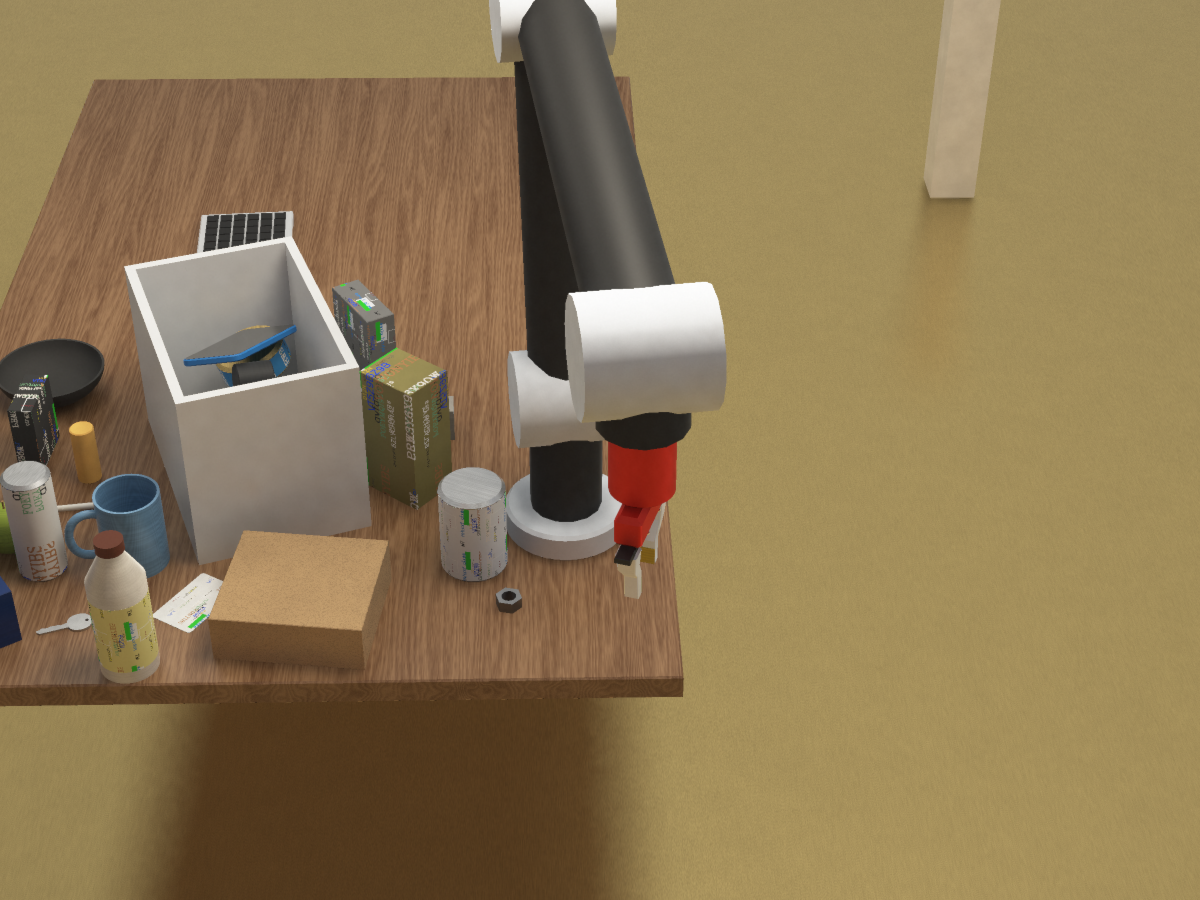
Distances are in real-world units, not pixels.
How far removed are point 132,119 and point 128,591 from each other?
130.5 centimetres

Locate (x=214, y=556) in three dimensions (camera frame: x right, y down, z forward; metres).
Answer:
(-0.432, 0.119, 2.205)

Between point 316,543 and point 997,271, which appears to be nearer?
point 316,543

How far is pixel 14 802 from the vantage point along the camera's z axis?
9.114ft

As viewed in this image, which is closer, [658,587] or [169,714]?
[658,587]

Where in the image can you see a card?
(191,604)

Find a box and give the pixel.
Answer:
[33,420]

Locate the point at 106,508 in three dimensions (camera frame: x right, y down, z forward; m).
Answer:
(-0.549, 0.065, 2.187)

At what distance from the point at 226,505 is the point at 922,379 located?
180.1cm

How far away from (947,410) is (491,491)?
162.2 cm

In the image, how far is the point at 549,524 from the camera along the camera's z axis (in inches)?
87.05

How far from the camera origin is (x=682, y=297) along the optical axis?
1.58 meters

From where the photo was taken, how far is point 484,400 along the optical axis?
97.14 inches

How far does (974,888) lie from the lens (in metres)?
2.66

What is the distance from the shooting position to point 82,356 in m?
2.50

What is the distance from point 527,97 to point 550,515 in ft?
1.59

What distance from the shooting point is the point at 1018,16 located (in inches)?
195.53

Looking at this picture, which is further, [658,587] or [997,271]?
[997,271]

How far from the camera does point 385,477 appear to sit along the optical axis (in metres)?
2.29
